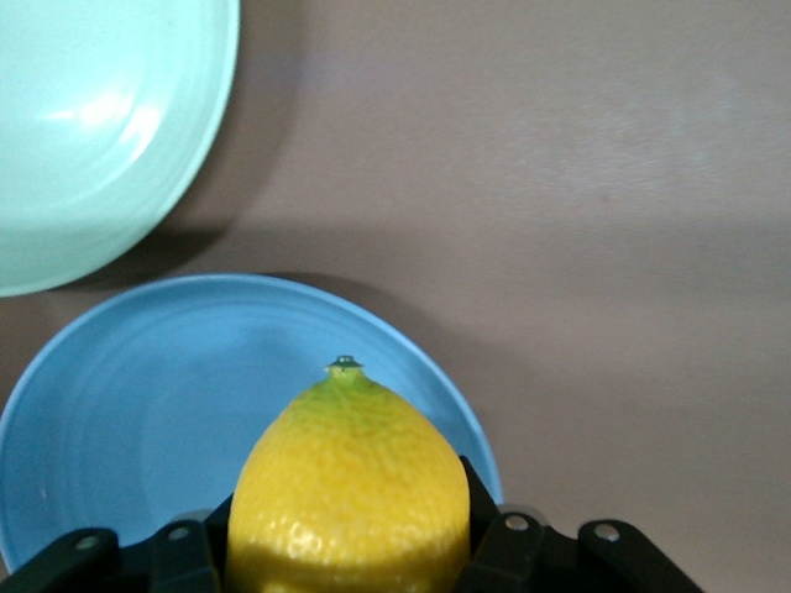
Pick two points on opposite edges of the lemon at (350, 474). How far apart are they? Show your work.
True size ≈ 5.5 cm
Edge pixels: (240, 474), (465, 474)
Apparent size = 465 - 240 = 225 px
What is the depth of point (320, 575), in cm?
9.3
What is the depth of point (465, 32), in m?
0.17
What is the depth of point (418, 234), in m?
0.19
